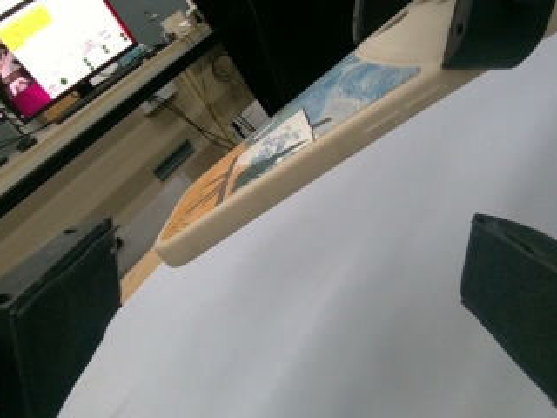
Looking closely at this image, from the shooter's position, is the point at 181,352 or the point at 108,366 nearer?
the point at 181,352

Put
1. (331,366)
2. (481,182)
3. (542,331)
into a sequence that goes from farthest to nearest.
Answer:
(481,182) > (331,366) > (542,331)

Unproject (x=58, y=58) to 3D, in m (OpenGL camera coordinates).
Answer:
(-0.909, 0.623, -1.484)

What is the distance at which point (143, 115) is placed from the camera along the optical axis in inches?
55.94

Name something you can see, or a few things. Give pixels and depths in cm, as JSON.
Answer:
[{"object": "phone case", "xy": [289, 166], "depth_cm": 12.9}]

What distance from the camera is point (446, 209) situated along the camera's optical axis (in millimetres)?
280

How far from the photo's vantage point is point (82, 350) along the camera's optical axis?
7.5 cm

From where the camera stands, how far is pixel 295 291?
290 mm

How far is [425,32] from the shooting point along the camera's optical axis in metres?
0.14

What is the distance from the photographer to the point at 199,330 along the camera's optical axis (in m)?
0.31

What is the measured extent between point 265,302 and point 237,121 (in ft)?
5.01

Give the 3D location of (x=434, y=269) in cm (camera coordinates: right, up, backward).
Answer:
(9.9, -3.8, -24.8)

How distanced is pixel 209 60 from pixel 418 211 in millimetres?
1512

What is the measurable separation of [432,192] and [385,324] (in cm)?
11.9

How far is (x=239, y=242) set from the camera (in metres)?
0.38

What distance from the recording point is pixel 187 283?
0.37 metres

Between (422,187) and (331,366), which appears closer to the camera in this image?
(331,366)

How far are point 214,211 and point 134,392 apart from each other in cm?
23.0
